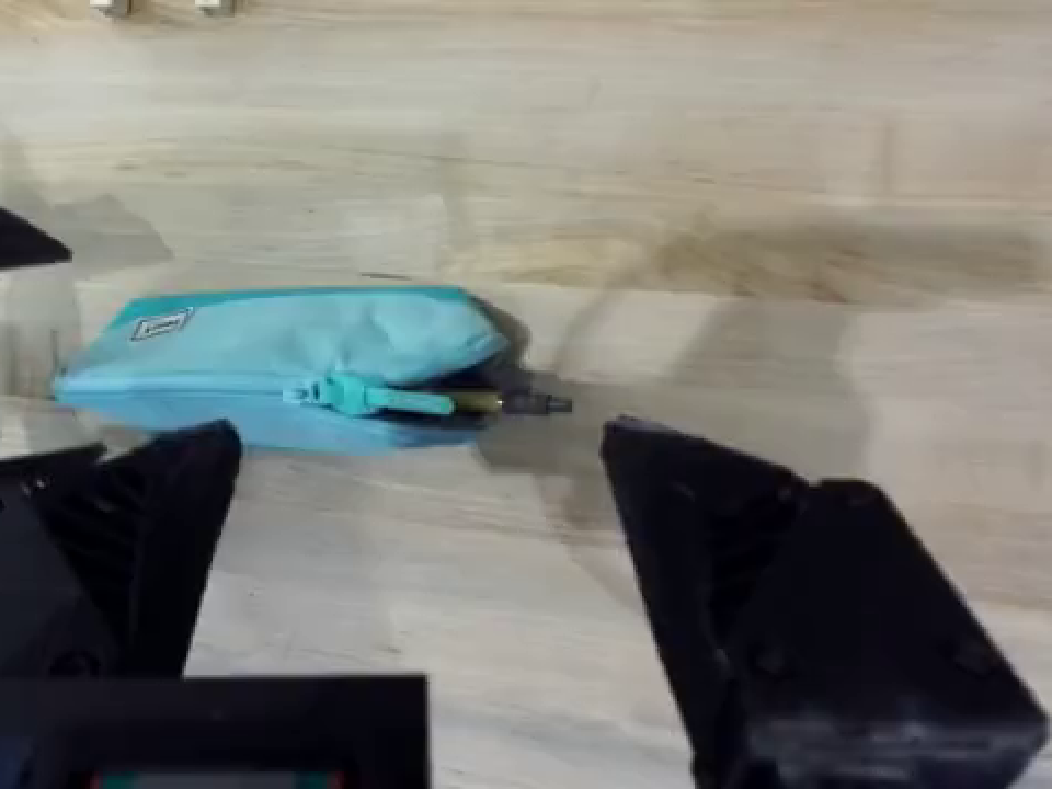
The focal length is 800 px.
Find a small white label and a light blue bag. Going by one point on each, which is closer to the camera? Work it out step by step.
Small white label: pixel (169, 321), depth: about 42.4 cm
Light blue bag: pixel (310, 362), depth: about 36.8 cm
Compare the depths: 36.8 < 42.4
Closer to the camera: light blue bag
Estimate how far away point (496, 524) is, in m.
0.435
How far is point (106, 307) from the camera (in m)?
0.491
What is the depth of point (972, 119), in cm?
36.7
